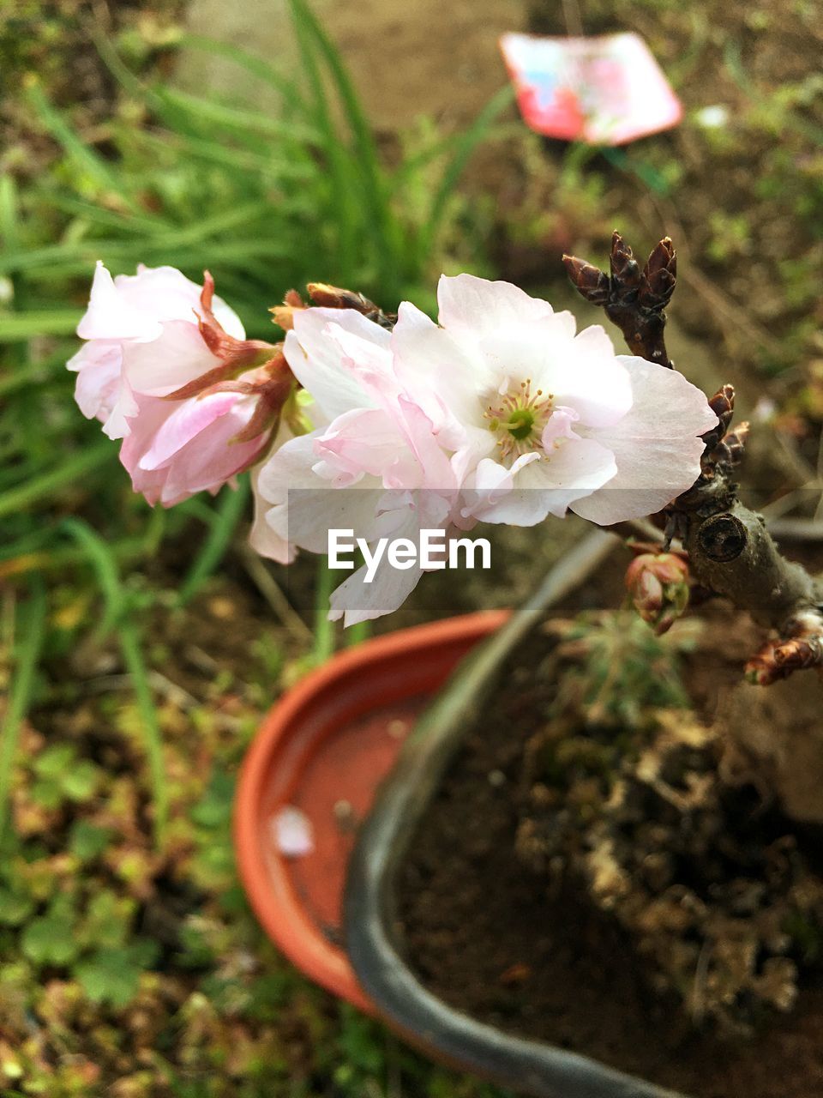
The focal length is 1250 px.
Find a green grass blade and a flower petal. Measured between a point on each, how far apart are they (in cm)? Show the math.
Green grass blade: at (130, 659), depth: about 34.8 cm
Flower petal: at (651, 445), depth: about 16.1 cm
Gap across the image: about 11.7 cm
Depth gap = 34.8 - 16.1 = 18.7 cm
Distance = sqrt(gap across the image^2 + depth gap^2) = sqrt(11.7^2 + 18.7^2) = 22.1 cm
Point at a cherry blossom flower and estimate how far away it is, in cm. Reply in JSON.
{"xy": [471, 426], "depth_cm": 16.5}
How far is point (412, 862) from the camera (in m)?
0.289
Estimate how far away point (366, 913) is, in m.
0.275
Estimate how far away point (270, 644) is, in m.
0.398
